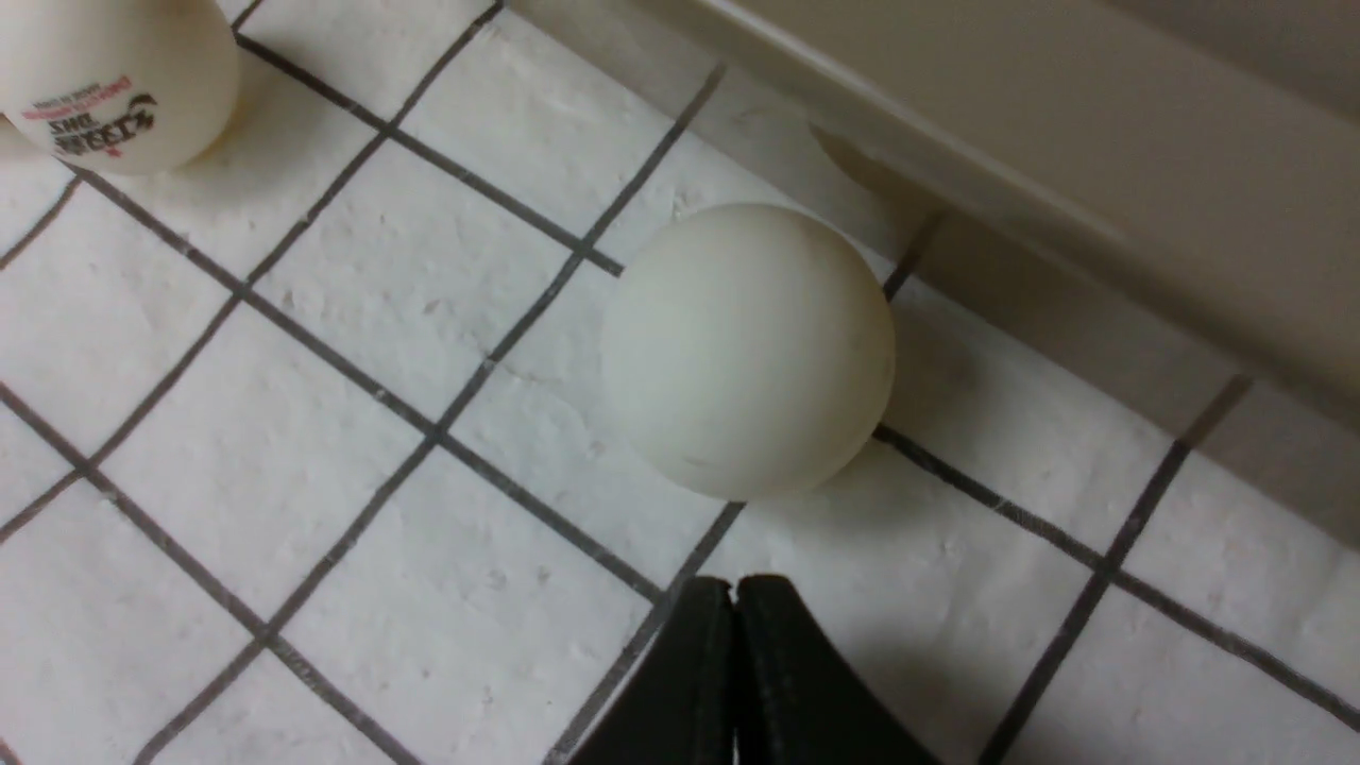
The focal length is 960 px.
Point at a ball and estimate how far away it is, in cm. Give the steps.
Location: (748, 343)
Endpoints: (748, 204), (748, 498)
Size in the image = 498 - 204 = 294 px
Real size ≈ 4.1 cm
Distance = focal length · real size / size in the image = 960 · 4.1 / 294 = 13.4 cm
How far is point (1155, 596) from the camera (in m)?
0.133
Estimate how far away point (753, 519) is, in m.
0.145
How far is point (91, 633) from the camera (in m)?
0.155
